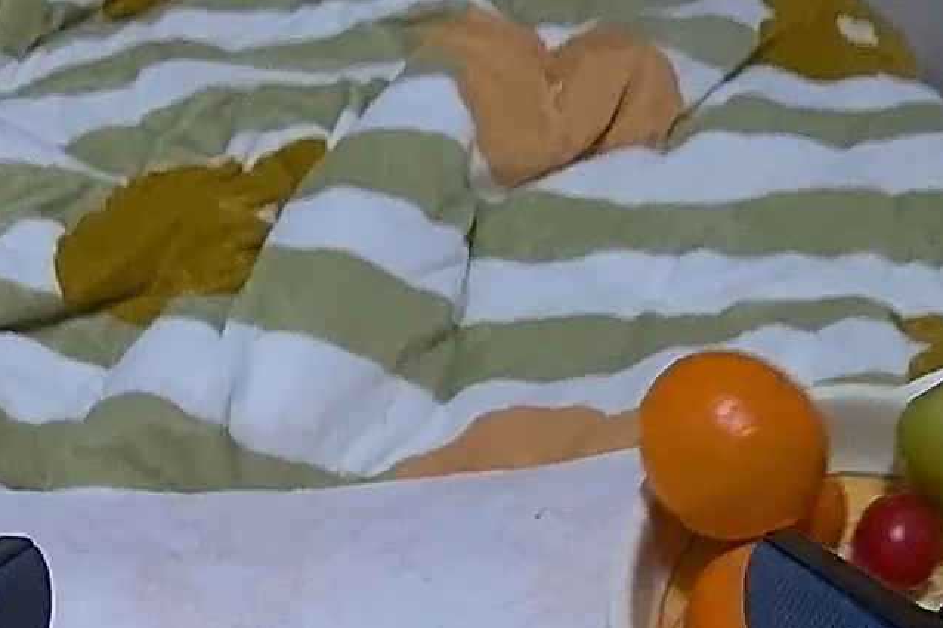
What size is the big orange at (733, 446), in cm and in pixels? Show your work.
Physical size ≈ 5.5 cm
Endpoints: (733, 352), (733, 541)
Apparent size = 541 - 352 = 189 px
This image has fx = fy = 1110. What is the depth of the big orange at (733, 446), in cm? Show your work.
Depth = focal length × physical size / apparent size = 1110 × 5.5 / 189 = 32.3 cm
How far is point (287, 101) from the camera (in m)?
0.879
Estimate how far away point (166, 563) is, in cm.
34.8
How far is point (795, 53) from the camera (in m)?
1.003
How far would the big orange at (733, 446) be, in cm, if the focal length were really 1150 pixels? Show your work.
Depth = focal length × physical size / apparent size = 1150 × 5.5 / 189 = 33.5 cm
